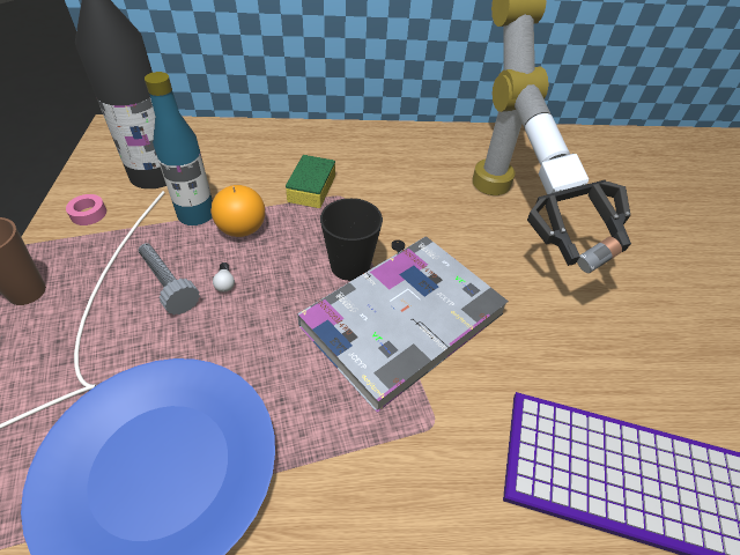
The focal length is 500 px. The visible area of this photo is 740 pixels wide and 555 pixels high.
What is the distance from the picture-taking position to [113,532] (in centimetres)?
49.4

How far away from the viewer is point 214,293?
70.3 centimetres

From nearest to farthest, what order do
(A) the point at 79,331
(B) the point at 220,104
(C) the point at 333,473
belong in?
(C) the point at 333,473 → (A) the point at 79,331 → (B) the point at 220,104

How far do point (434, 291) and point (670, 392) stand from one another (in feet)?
1.062

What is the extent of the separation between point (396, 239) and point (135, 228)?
41.0 cm

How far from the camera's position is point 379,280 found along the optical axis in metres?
0.694

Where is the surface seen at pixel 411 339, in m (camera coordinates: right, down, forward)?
(0.052, 0.079, 0.631)

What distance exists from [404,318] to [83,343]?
41.5 centimetres

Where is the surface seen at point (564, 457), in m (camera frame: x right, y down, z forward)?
(0.217, 0.200, 0.551)

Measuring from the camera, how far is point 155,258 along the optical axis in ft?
2.293

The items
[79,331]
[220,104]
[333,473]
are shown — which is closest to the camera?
[333,473]

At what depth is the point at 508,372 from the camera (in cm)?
63.9

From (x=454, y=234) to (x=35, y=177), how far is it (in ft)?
6.306

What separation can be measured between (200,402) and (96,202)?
0.409 m

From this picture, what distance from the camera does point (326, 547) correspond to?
49.7 centimetres

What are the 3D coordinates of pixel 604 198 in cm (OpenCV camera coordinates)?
(30.9, -10.5, 65.4)

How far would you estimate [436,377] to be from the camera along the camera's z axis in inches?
24.80

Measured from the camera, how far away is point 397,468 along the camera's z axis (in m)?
0.552

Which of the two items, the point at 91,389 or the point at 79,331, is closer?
the point at 91,389

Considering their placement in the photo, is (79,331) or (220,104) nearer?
(79,331)

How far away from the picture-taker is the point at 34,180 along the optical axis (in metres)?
1.973

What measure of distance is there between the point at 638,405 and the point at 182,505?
21.43 inches

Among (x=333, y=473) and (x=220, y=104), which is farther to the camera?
(x=220, y=104)
